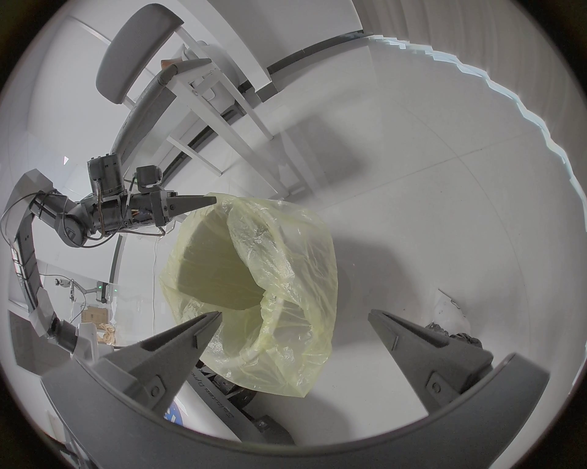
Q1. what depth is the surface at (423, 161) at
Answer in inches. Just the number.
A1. 12.7

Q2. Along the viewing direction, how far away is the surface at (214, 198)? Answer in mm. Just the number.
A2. 220

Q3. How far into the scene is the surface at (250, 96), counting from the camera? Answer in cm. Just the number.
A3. 112.2

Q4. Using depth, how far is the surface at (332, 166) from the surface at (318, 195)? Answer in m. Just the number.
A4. 0.108

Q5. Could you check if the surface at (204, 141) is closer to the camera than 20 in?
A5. No

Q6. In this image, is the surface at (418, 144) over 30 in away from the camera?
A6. No

